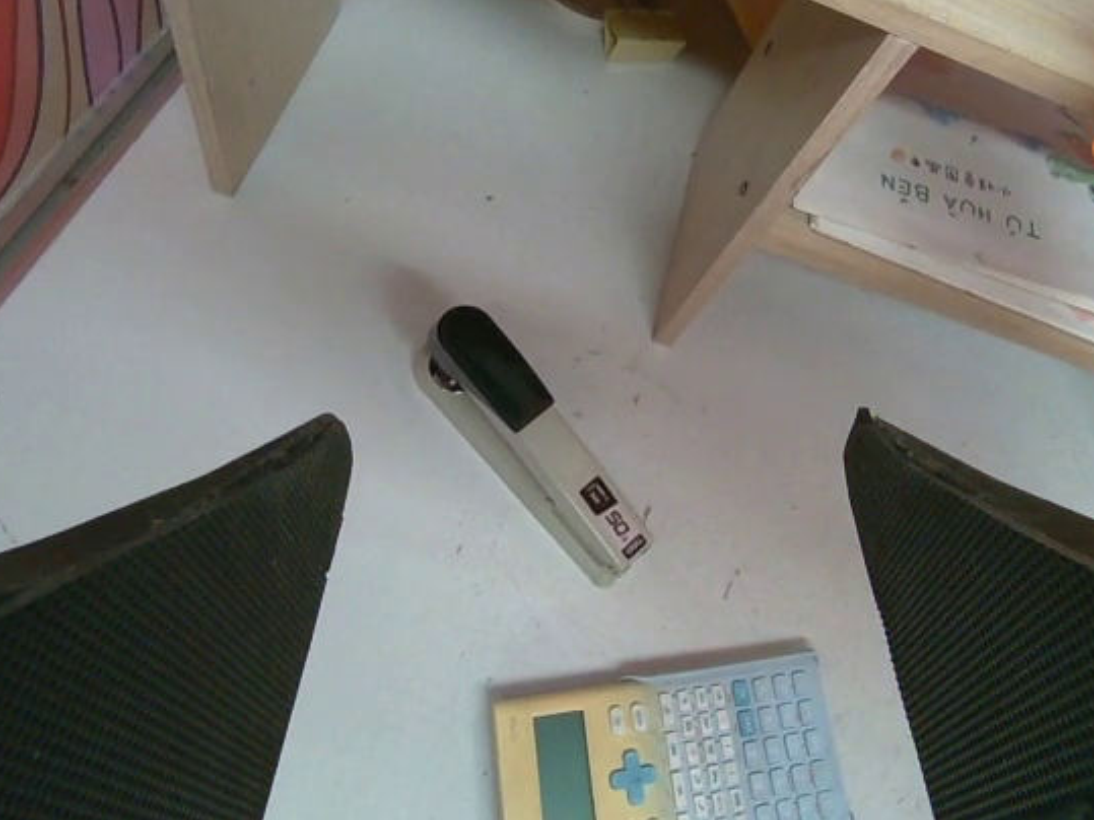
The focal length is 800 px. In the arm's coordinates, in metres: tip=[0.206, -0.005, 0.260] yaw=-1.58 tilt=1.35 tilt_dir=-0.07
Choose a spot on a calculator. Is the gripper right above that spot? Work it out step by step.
Calculator: pixel (729, 743)
Spot straight below the gripper: (448, 612)
Error right in the image ~ 0.130 m
Error up in the image ~ -0.055 m
Image right, in the arm's axes = (cos(yaw), sin(yaw)) = (cos(-1.58), sin(-1.58)) = (-0.009, -1.000)
Image up, in the arm's axes = (-sin(yaw), cos(yaw)) = (1.000, -0.009)
Move = error right * image right + error up * image up = 0.130 * (-0.009, -1.000) + (-0.055) * (1.000, -0.009) = (-0.056, -0.130) m
Target = tip + move = (0.206, -0.005) + (-0.056, -0.130) = (0.150, -0.135) m
Distance to move = sqrt((-0.056)**2 + (-0.130)**2) = 0.142 m
Lined up (within 0.02 m)? 0.142 >= 0.02, so no
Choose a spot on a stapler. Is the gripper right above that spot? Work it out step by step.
Stapler: pixel (471, 372)
Spot straight below the gripper: (448, 612)
Error right in the image ~ -0.004 m
Error up in the image ~ 0.097 m
Image right, in the arm's axes = (cos(yaw), sin(yaw)) = (cos(-1.58), sin(-1.58)) = (-0.009, -1.000)
Image up, in the arm's axes = (-sin(yaw), cos(yaw)) = (1.000, -0.009)
Move = error right * image right + error up * image up = -0.004 * (-0.009, -1.000) + 0.097 * (1.000, -0.009) = (0.097, 0.003) m
Target = tip + move = (0.206, -0.005) + (0.097, 0.003) = (0.303, -0.002) m
Distance to move = sqrt(0.097**2 + 0.003**2) = 0.097 m
Lined up (within 0.02 m)? 0.097 >= 0.02, so no
